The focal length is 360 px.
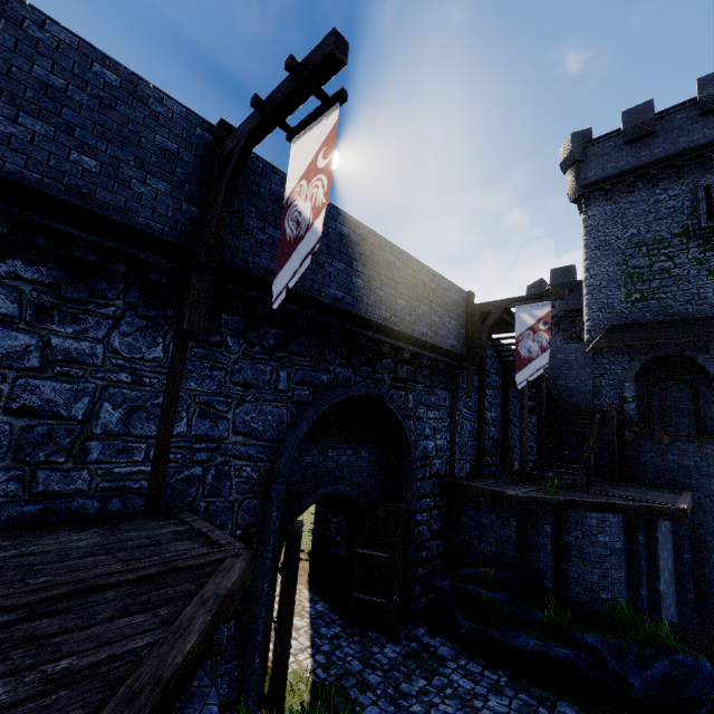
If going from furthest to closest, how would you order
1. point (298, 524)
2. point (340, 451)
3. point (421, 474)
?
point (421, 474) → point (340, 451) → point (298, 524)

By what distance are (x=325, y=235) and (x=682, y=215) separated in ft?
64.5

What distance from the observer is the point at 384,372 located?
1059 centimetres

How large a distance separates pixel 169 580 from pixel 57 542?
6.00 feet

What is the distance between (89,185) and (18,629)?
537 cm

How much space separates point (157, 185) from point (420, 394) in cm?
900

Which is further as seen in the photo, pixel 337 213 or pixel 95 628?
pixel 337 213

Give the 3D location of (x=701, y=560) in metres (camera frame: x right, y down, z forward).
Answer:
(14.54, 8.60, 15.08)

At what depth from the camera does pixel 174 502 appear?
6.26 metres

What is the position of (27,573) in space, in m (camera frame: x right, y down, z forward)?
(-3.27, 2.15, 3.54)

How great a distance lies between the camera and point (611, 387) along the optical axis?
18422mm

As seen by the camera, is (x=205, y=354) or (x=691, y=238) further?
(x=691, y=238)

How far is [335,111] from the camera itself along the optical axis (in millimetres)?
4875

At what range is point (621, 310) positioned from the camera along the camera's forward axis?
18734 mm

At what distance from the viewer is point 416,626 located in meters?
10.3

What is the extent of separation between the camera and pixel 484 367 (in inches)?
590

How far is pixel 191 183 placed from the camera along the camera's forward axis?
628 cm

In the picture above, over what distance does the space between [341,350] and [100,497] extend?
18.9 ft

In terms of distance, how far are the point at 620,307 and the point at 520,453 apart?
11.4 m

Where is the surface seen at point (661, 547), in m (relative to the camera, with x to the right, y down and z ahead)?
(9.91, 6.20, 11.63)

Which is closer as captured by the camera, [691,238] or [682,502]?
[682,502]

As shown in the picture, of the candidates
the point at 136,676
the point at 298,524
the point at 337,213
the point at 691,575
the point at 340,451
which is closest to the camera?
the point at 136,676

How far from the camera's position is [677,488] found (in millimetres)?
15969
